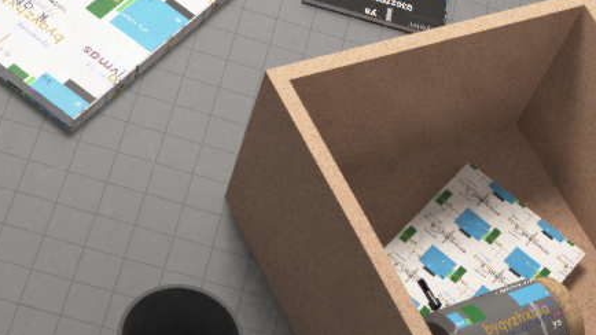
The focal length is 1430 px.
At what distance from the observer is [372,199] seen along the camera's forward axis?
121.1cm

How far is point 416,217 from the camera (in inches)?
46.96

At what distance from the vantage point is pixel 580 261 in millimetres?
1222

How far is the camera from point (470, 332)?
3.443 feet

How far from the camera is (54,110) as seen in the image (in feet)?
3.897

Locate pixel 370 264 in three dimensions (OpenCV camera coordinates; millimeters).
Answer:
(49, 66, 978)

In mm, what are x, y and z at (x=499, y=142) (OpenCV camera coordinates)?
(180, -23, 1278)

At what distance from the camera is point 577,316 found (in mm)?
1088

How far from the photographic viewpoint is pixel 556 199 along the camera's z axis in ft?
4.117

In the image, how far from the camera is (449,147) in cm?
126.1

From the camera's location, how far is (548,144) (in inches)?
49.47
